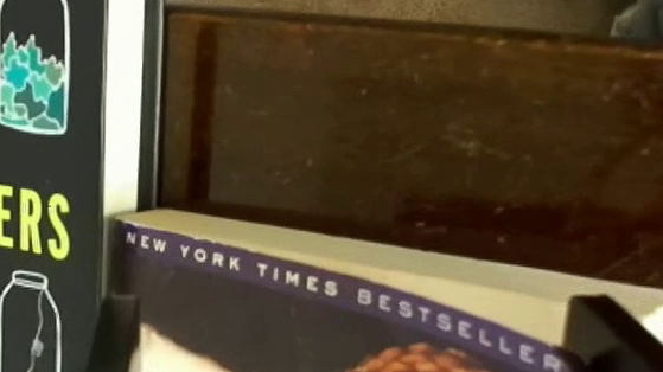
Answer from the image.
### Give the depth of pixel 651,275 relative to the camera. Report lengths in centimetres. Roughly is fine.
About 20cm from the camera.

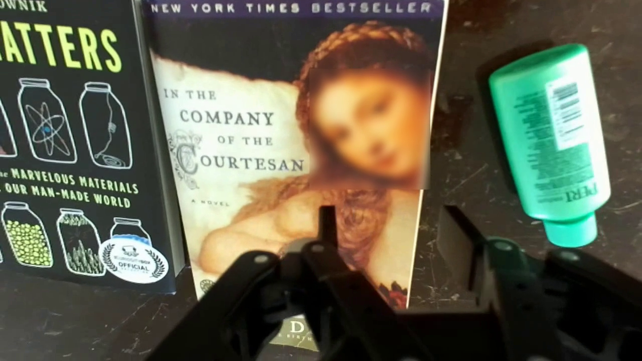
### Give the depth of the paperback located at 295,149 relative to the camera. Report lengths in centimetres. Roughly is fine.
About 18cm from the camera.

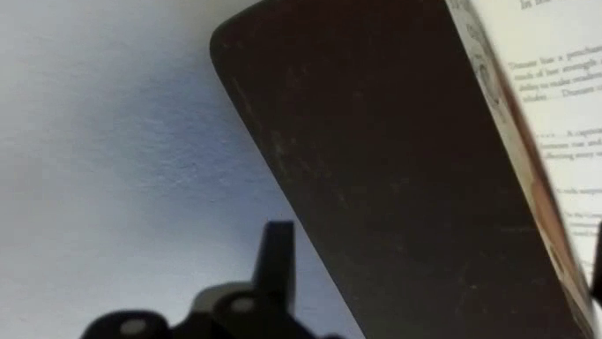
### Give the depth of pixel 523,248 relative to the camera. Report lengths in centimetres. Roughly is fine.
About 36cm from the camera.

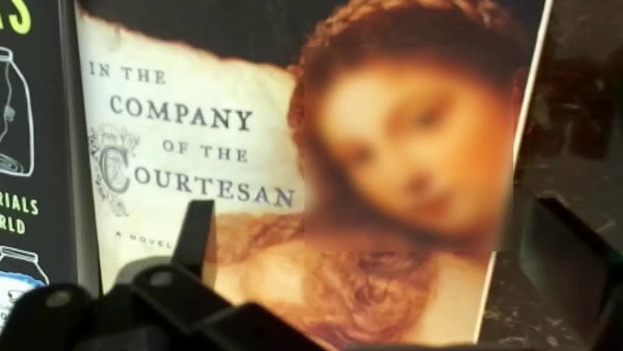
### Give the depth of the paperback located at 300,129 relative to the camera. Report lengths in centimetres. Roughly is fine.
About 17cm from the camera.

